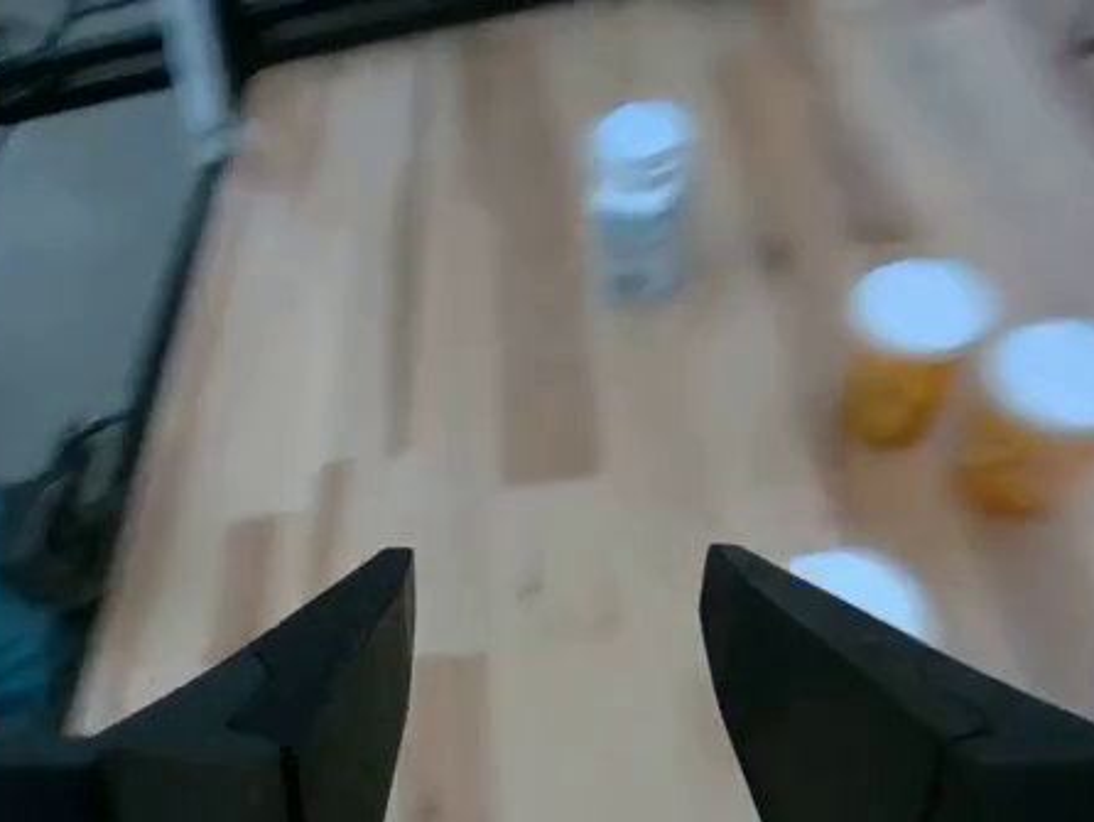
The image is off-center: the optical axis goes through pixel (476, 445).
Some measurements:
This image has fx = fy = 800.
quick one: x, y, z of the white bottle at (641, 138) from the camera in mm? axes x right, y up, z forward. 67, 134, 345
